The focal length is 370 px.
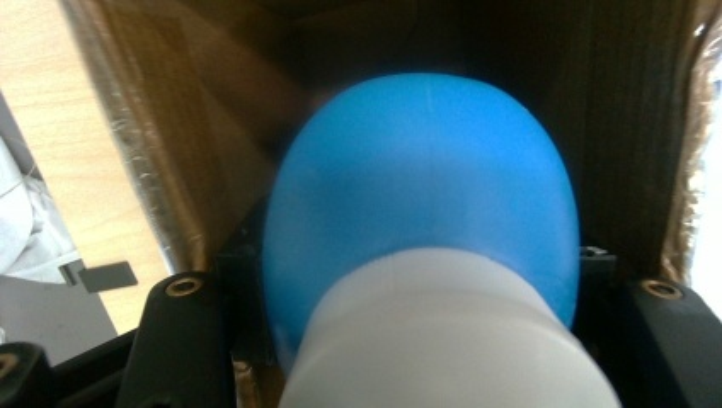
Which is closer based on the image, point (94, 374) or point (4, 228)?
point (94, 374)

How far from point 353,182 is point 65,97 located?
27.0cm

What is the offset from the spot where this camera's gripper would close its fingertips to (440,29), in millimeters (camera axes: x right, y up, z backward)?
(33, 102, -85)

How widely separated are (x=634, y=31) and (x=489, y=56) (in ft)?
0.335

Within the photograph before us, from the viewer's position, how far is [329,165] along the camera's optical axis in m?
0.074

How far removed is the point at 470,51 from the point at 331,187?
157 millimetres

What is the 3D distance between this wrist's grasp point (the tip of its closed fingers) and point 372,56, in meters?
0.128

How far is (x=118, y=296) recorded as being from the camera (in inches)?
11.73

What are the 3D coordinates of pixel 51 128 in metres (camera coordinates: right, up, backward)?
(-0.214, 0.053, -0.253)

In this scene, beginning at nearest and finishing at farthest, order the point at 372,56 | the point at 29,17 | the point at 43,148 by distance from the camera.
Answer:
the point at 372,56 < the point at 29,17 < the point at 43,148

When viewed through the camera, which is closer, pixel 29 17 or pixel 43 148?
pixel 29 17

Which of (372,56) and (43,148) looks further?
(43,148)

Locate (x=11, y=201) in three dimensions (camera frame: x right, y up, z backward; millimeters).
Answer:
(-878, 8, -920)

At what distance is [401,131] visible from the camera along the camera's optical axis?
7.2 centimetres

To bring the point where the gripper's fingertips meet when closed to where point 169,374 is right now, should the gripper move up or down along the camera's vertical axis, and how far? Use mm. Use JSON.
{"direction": "down", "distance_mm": 19}

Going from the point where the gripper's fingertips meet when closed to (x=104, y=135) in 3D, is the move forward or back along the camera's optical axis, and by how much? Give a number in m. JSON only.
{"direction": "forward", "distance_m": 0.138}

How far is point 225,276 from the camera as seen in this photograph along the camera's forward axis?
0.256 ft

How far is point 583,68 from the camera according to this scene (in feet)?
0.275

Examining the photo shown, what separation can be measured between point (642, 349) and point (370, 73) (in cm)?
18.2

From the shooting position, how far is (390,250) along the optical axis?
70 mm

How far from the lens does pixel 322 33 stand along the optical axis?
0.203 m

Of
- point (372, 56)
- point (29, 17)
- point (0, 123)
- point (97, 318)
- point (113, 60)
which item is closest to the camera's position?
point (113, 60)

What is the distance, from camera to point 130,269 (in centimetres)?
28.7

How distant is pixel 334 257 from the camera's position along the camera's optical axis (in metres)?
0.072

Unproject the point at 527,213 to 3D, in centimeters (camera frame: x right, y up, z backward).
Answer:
(3.2, -0.2, -7.1)

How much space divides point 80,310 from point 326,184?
137.8cm

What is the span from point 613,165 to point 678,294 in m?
0.026
